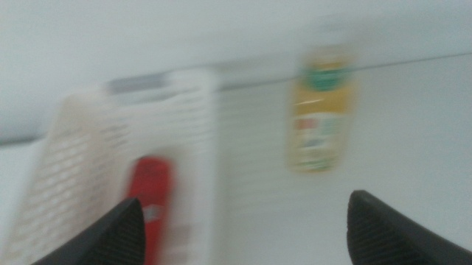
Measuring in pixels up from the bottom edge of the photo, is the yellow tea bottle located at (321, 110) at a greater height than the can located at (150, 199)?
yes
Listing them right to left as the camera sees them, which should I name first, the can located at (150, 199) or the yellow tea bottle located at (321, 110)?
the yellow tea bottle
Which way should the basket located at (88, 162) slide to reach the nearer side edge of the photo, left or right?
left
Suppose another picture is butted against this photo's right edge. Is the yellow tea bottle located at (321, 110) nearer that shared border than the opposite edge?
yes
